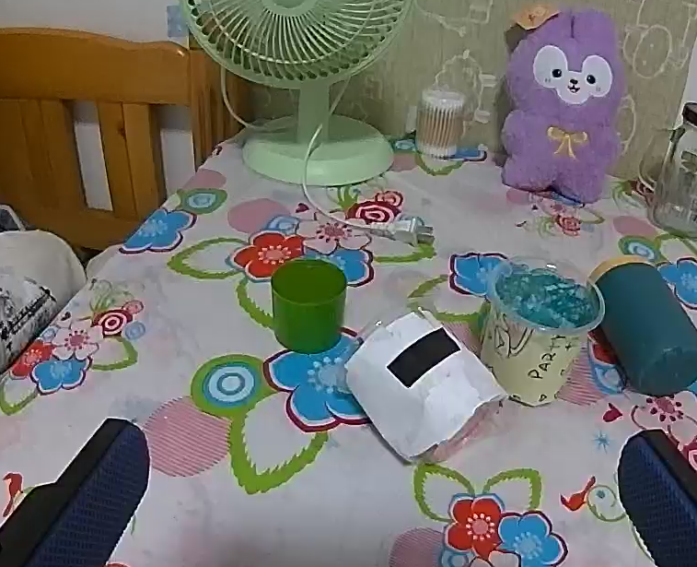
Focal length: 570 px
Q: What's the camera's distance to the spot at pixel 481,457?
A: Maybe 12.9 inches.
Q: How far is the green fan at pixel 296,15 from me, looking through this camera?
A: I'd estimate 17.9 inches.
Q: From this vantage point, how far off is the purple plush at pixel 563,100?
A: Close to 22.1 inches.
Q: Is the camera more than 5 inches away from the wrapped jar at pixel 428,384? Answer yes or no.
A: Yes
Q: Measure how far the teal cup at pixel 650,324 and the small green cup at pixel 308,304 are from each other.
A: The distance is about 9.4 inches.
Q: How far off is the spot at pixel 405,53 from whoever took this picture?
A: Looks like 26.2 inches.
Q: How far off is the wrapped jar at pixel 428,384 from the purple plush at pixel 563,100?
A: Looks like 16.2 inches.
Q: From the camera, how far is the teal cup at pixel 650,324?
A: Depth: 14.2 inches.
